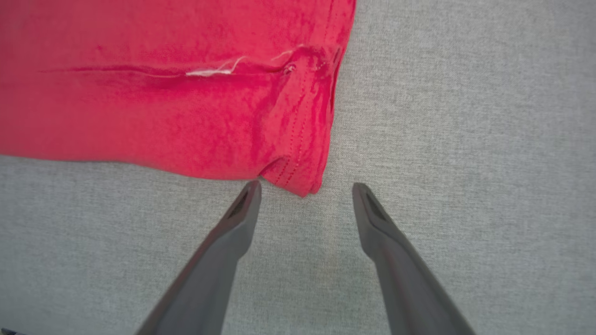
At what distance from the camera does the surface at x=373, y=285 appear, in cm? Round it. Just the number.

14

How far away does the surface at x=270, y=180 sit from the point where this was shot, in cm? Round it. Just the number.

12

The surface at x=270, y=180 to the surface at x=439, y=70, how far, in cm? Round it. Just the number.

12

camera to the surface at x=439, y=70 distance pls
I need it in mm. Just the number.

140

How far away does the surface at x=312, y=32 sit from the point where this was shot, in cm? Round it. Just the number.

14

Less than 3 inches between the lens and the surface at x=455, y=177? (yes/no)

no

